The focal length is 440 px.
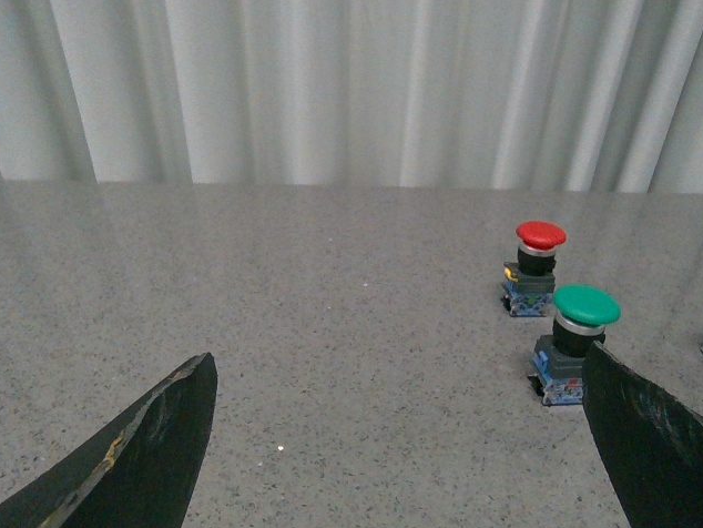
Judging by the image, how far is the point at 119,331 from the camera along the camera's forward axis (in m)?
0.36

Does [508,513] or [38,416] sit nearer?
[508,513]

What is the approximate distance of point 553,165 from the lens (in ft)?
2.22

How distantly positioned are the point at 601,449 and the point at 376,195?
573mm

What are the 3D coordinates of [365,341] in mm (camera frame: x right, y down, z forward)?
(11, 61, 351)

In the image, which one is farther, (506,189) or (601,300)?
(506,189)

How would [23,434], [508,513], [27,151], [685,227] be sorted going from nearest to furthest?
[508,513] < [23,434] < [685,227] < [27,151]

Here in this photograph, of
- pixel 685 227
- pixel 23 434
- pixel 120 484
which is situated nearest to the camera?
pixel 120 484

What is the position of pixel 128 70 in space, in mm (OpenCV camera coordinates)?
(-318, -275, 628)

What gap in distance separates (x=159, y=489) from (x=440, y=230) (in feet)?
1.62

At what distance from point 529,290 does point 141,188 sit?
1.842 feet

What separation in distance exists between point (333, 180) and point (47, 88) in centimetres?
44.1

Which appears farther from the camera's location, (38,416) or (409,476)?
(38,416)

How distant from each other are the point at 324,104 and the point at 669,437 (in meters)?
0.62

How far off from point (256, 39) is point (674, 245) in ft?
1.94

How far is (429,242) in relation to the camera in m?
0.51

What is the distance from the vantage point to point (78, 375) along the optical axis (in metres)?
0.31

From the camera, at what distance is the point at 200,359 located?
0.09 m

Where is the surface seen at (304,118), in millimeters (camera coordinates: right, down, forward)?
(-67, -207, 630)

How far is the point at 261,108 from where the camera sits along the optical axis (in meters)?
0.65

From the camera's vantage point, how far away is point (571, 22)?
586 millimetres

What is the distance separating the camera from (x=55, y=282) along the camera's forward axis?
42.0cm

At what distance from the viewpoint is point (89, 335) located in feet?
1.15
